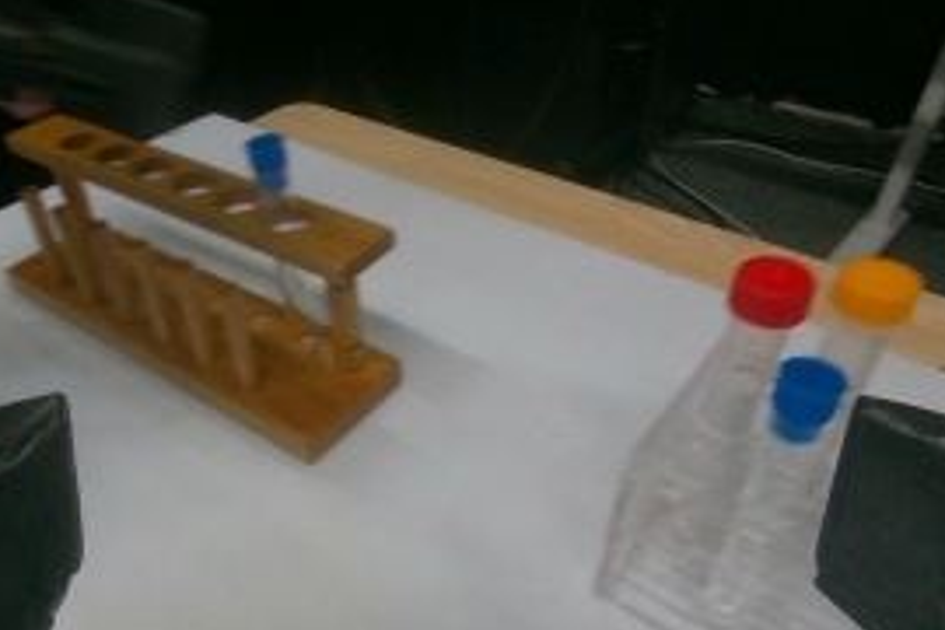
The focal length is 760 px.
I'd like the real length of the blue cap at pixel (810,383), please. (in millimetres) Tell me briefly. Roughly 21 mm.
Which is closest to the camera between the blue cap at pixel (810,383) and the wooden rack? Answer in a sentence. The blue cap is closest.
